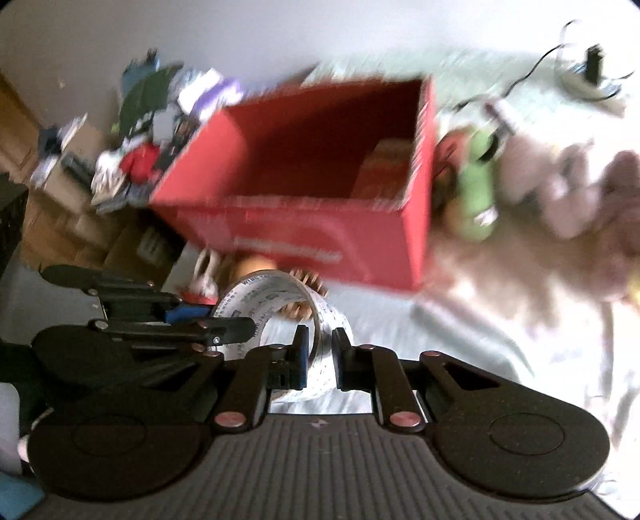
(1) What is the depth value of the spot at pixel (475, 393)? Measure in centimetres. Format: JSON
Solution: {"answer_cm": 6.1}
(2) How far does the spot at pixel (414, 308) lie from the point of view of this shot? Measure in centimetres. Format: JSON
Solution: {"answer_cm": 26.3}
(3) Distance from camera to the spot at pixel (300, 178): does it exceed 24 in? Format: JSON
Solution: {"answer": false}
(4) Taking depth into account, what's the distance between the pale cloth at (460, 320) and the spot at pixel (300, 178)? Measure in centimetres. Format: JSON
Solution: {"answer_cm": 28.4}
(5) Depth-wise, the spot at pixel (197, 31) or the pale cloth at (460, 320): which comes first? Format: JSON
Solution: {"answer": "pale cloth at (460, 320)"}
